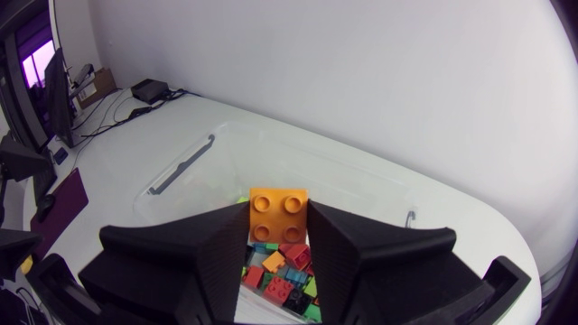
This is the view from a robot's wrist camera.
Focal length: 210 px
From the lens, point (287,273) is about 10.3 in away.
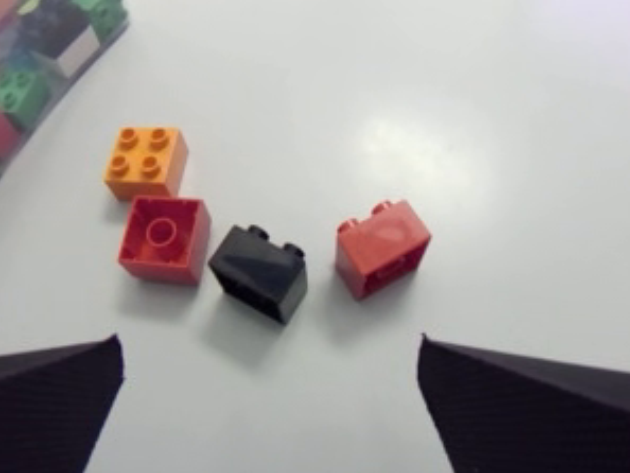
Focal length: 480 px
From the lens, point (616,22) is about 10.9 in away.
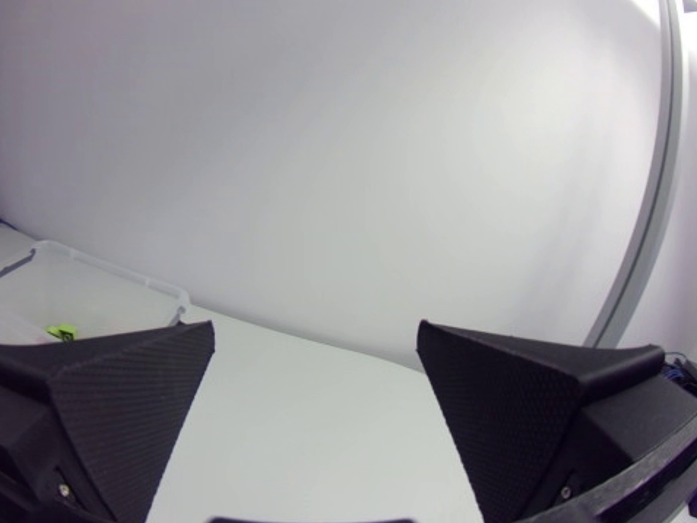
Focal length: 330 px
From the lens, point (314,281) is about 27.3 in away.
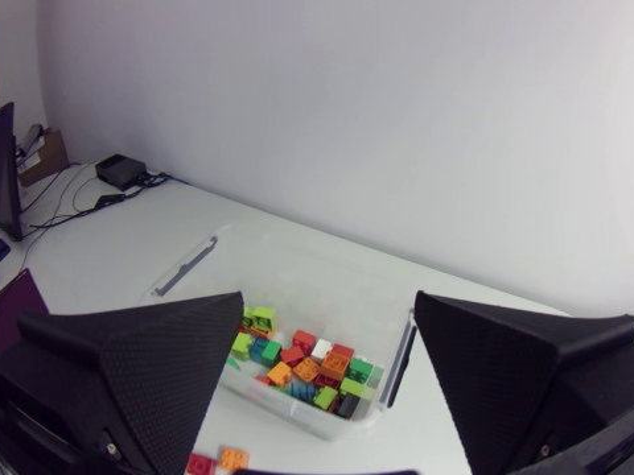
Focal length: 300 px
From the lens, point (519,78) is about 13.5 in away.
